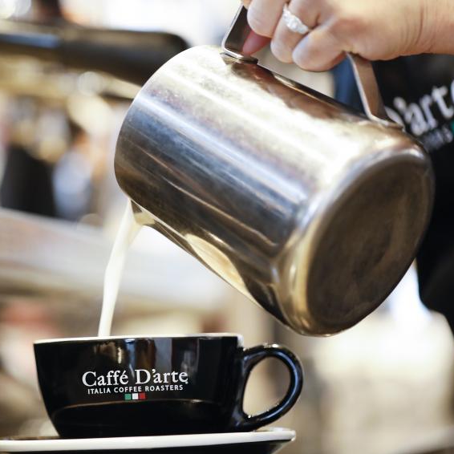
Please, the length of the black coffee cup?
around 0.126 meters
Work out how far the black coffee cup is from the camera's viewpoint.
around 0.669 meters
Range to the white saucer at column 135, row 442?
around 0.629 meters
